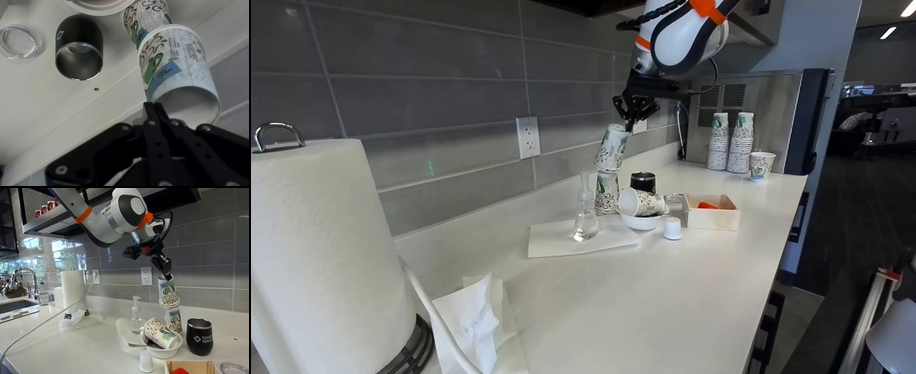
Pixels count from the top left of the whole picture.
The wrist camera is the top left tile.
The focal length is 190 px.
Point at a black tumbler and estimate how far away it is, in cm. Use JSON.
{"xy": [79, 31], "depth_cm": 32.0}
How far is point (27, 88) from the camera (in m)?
0.505
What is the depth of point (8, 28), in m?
0.368
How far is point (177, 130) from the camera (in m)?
0.118
